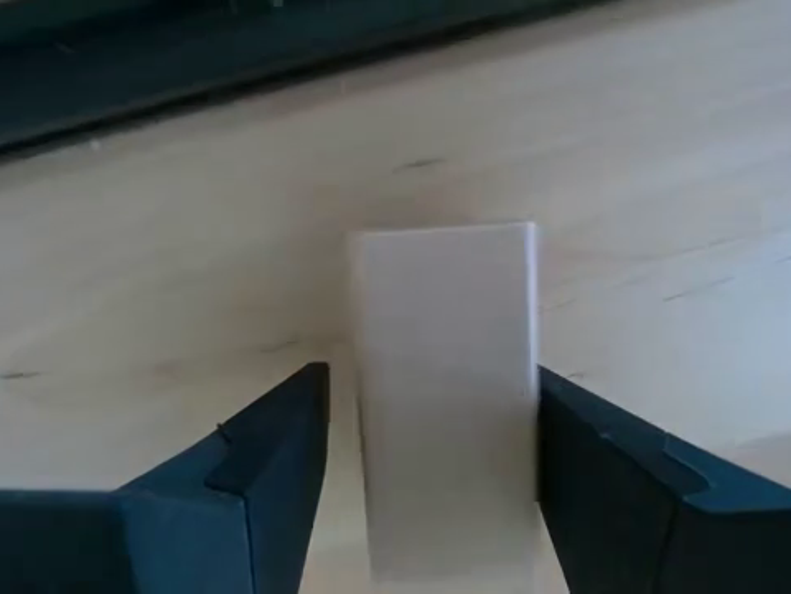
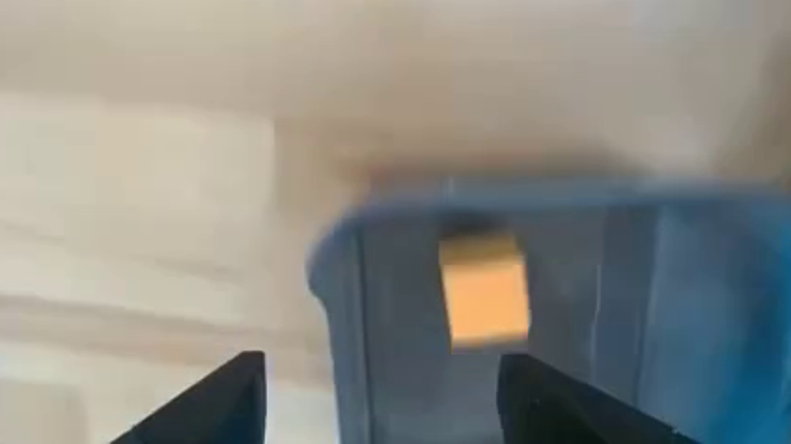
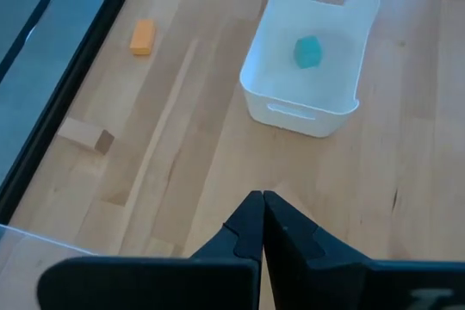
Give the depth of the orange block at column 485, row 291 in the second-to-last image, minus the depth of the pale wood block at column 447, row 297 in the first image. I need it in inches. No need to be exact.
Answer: 6 in
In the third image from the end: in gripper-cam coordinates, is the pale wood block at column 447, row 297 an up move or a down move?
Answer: up
